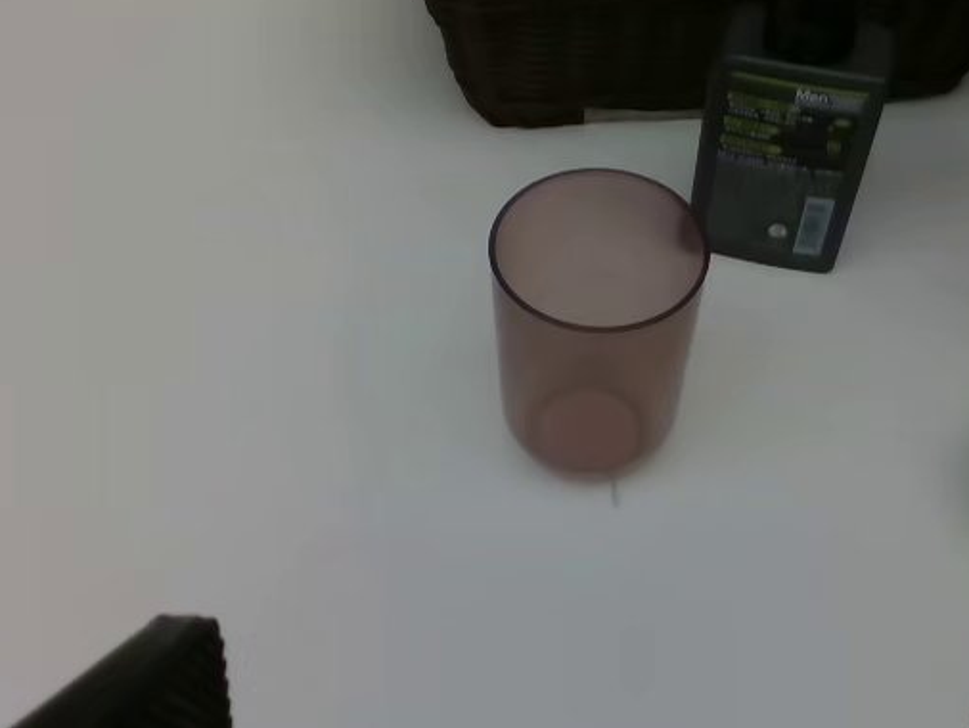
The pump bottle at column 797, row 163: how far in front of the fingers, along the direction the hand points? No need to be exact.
Something like 33 centimetres.
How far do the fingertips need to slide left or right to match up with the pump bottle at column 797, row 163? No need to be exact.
Close to 8 centimetres right.
